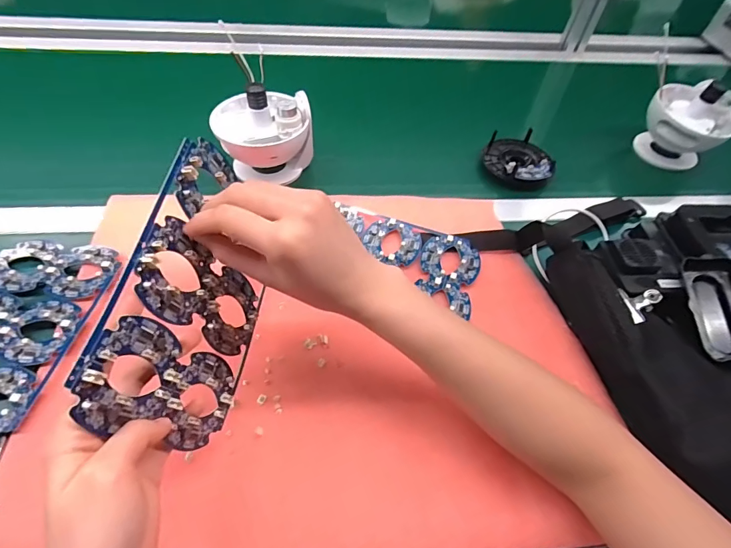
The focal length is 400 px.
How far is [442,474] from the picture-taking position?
321 millimetres

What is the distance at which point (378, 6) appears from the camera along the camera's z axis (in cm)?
112.5

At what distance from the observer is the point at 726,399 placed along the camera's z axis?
0.35 metres

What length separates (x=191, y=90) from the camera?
0.70m

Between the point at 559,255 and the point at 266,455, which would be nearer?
the point at 266,455

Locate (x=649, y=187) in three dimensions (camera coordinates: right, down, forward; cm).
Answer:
(47.3, -14.5, 67.0)

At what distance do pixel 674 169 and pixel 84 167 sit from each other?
2.979 feet

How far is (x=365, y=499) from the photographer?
315 millimetres

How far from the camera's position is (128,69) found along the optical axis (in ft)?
2.21

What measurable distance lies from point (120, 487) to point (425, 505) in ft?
0.70

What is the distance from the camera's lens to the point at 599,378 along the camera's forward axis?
1.246 feet

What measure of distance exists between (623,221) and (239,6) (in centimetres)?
127.2

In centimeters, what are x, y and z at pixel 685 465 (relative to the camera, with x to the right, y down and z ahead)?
(26.4, 15.8, 33.1)

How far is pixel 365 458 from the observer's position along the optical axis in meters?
0.33

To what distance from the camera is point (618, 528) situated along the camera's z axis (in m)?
0.25

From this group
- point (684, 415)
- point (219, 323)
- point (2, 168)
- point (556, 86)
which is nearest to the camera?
point (219, 323)

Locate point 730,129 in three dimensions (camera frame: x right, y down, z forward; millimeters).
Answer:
(526, -209, 579)

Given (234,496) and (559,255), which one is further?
(559,255)

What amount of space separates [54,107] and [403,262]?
0.66m

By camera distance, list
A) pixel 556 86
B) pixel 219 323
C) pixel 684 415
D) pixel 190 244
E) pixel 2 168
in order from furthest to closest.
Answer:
pixel 556 86 → pixel 2 168 → pixel 684 415 → pixel 219 323 → pixel 190 244

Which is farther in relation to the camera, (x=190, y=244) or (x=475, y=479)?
(x=475, y=479)

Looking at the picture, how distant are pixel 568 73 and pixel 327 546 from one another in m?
0.97

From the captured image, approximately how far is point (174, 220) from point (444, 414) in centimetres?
25.9
